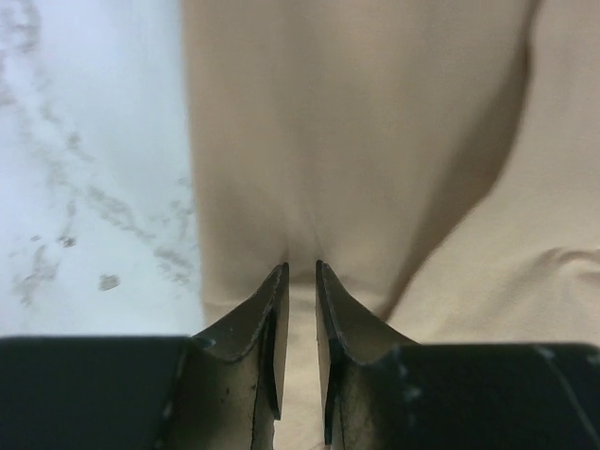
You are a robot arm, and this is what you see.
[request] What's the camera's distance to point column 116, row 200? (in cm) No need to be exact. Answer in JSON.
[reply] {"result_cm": 15}
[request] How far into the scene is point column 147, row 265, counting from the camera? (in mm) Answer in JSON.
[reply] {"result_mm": 164}
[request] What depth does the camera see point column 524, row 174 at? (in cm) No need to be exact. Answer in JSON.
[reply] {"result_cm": 13}
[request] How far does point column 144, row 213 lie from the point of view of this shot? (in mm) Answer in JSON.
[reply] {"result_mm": 153}
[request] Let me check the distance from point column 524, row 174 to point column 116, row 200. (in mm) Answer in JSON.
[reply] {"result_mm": 157}
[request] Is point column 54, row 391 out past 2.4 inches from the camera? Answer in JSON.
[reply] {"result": false}
